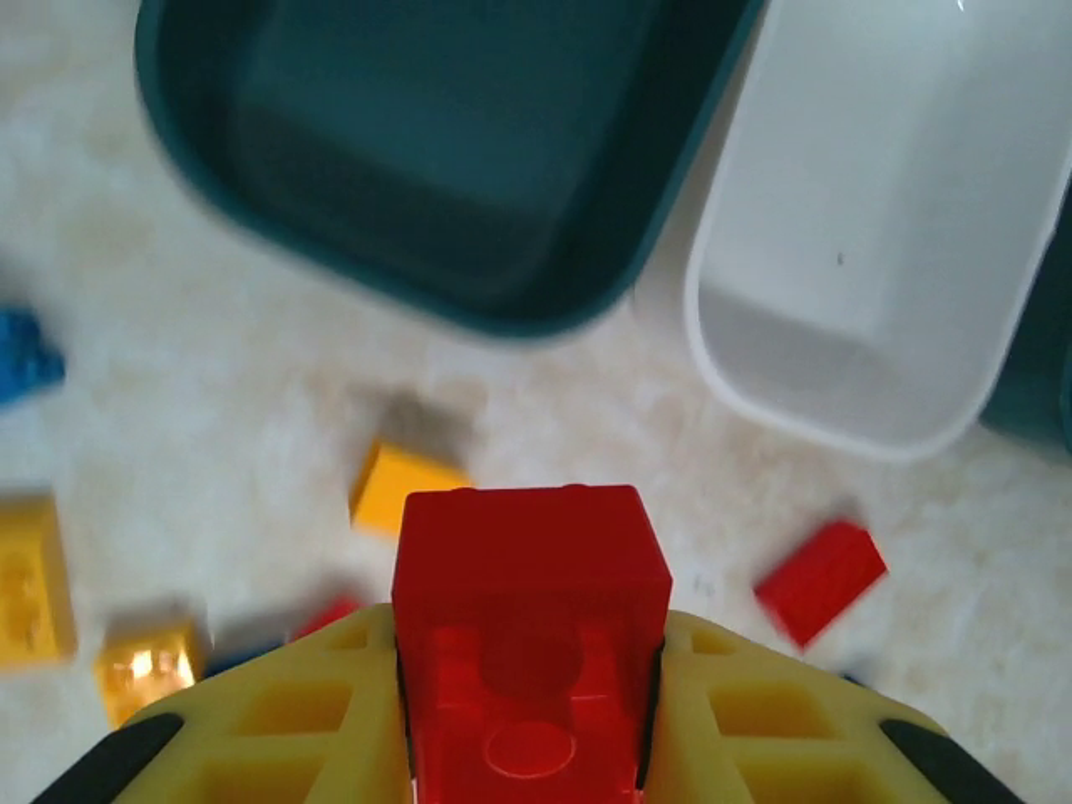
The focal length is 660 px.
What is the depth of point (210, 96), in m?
0.219
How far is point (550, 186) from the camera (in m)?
0.276
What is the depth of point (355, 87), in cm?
24.9
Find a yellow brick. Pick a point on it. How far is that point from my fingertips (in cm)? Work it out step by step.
Where the fingertips would meet: pixel (530, 648), depth ≈ 9.4 cm
Yellow brick: pixel (36, 598), depth ≈ 22.9 cm
Ahead = object depth - fingertip depth = 22.9 - 9.4 = 13.5 cm
Right of the fingertips ≈ -17.3 cm
Down from the fingertips ≈ 3.3 cm
Distance = √(ahead² + right² + down²) = √(13.5² + (-17.3)² + 3.3²) = 22.2 cm
